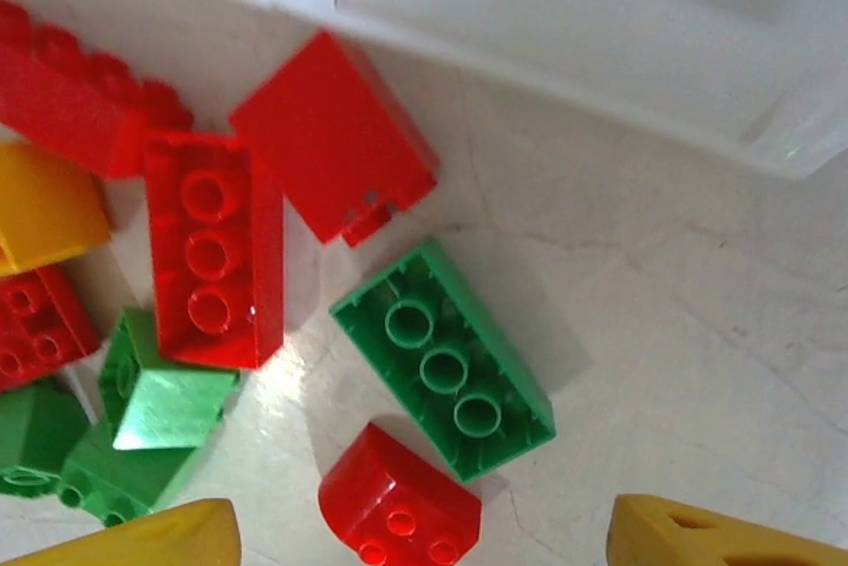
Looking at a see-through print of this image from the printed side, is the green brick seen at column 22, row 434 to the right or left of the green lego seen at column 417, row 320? left
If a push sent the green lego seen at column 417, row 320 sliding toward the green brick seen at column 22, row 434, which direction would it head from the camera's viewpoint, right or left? left
